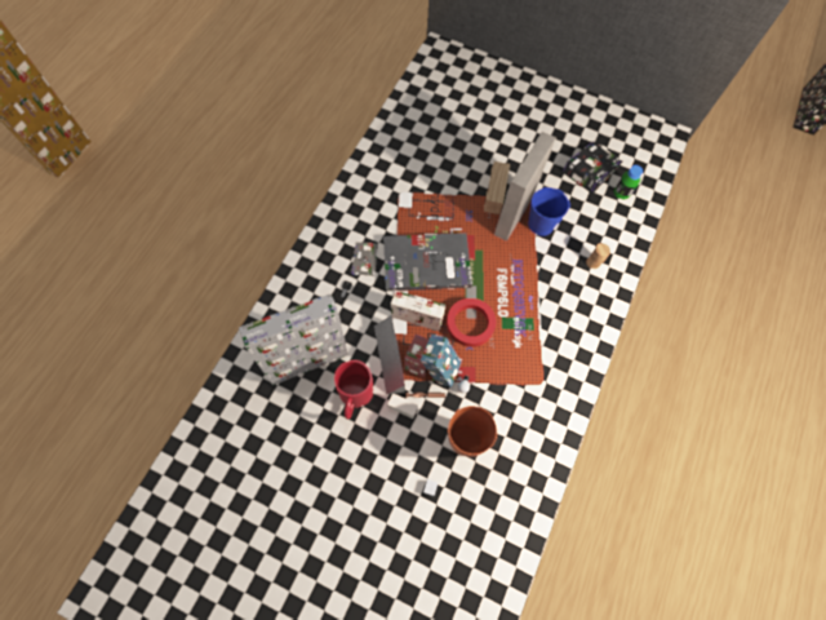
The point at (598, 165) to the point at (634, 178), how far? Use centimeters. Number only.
10.8

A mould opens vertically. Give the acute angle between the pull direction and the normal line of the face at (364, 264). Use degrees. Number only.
0

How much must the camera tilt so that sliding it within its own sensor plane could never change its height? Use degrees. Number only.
23

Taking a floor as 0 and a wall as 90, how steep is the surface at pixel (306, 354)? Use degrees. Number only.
90

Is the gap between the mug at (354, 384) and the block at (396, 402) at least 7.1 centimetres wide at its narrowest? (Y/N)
N

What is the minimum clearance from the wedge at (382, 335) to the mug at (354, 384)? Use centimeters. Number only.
2.5

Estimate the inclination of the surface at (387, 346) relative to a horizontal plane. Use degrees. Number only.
53

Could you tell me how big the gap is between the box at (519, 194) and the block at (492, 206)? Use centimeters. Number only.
1.5

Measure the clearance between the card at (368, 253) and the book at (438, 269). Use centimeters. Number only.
1.3

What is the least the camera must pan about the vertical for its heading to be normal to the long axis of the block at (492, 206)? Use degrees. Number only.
78

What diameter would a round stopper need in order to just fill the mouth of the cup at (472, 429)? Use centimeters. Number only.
8.9

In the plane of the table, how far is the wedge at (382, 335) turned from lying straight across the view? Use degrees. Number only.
79

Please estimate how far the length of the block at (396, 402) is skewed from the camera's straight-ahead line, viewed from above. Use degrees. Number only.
70

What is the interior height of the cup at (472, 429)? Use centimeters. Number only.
11.3

